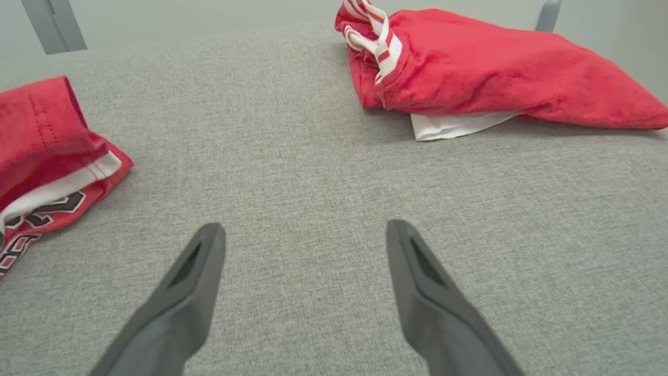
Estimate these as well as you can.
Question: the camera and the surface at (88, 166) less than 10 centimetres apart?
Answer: no

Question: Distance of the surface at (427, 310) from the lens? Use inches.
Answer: The depth is 3 inches.

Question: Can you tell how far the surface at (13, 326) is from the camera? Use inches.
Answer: About 6 inches from the camera.

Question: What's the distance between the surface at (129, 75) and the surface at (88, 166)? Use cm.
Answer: I get 16 centimetres.

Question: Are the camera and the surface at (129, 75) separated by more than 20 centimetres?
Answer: yes

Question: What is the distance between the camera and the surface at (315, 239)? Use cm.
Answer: Depth: 21 centimetres.

